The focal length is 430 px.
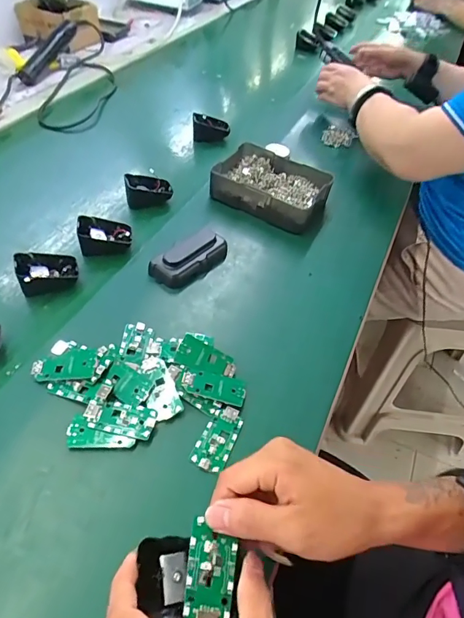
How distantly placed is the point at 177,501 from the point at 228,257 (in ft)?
1.04

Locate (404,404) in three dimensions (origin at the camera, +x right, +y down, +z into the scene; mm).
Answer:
(568, 314, 1424)

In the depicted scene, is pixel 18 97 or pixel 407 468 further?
pixel 407 468

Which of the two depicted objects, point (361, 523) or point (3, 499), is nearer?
point (361, 523)

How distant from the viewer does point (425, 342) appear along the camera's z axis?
0.94 meters

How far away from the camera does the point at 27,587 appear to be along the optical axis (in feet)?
1.04

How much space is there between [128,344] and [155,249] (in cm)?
16.1

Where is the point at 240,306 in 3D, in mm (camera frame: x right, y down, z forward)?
(11, -3, 551)

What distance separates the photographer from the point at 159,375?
0.43 metres

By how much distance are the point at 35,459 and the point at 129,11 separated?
4.277ft

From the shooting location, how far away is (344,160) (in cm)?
85.0

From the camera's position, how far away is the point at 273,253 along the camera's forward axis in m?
0.59

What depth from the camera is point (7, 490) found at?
0.36 metres

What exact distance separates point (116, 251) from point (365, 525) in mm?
434

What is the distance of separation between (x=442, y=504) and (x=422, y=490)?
15 mm

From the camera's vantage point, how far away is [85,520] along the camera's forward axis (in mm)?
352

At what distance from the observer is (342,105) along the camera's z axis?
2.917 feet

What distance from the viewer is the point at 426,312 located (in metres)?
0.87

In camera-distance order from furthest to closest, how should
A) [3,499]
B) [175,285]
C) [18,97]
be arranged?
[18,97] > [175,285] > [3,499]

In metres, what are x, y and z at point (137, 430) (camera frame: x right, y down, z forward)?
(-0.087, 0.111, 0.397)

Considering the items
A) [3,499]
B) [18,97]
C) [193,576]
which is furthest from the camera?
[18,97]

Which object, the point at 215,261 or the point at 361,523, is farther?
the point at 215,261

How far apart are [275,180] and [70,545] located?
0.55 m
